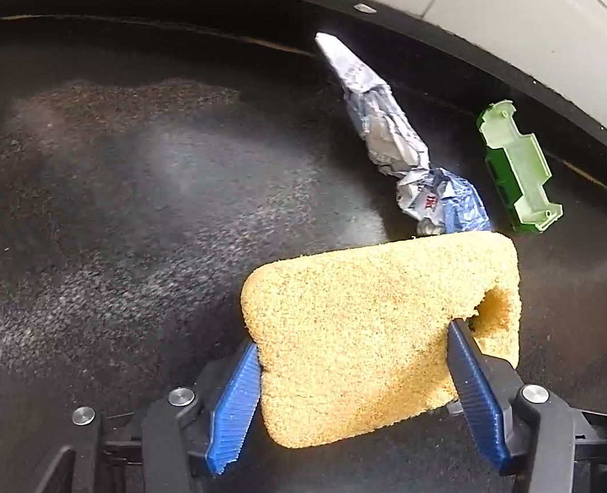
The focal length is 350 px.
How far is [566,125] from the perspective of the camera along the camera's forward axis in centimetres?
17.4

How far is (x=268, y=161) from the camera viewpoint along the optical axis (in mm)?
163

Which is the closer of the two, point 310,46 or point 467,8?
point 467,8

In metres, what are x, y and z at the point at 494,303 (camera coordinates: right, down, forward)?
(0.069, 0.021, 0.114)

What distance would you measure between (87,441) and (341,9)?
193 millimetres

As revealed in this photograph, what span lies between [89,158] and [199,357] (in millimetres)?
108

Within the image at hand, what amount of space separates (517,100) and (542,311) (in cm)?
13.3

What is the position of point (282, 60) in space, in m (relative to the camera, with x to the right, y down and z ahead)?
(-0.014, -0.101, 0.175)

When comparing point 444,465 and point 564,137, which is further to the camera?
point 564,137

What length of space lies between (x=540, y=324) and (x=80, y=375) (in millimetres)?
251

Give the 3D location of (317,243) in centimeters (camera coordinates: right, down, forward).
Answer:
(0.6, -0.1, 15.9)

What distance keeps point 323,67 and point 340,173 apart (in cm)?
6.6

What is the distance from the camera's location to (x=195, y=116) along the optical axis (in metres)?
0.161

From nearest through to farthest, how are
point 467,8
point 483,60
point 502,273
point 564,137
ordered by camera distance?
point 502,273
point 467,8
point 483,60
point 564,137

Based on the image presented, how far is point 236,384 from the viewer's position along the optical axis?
85mm

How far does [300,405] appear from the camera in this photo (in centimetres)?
10.5

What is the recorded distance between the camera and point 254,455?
135mm

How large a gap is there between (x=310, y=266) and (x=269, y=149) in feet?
0.269

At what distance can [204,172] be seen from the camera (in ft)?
0.513

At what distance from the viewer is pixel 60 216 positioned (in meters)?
0.140

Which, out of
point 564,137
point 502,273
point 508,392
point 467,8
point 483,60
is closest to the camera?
point 508,392

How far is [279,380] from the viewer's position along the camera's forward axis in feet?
0.340

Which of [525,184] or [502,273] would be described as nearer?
[502,273]
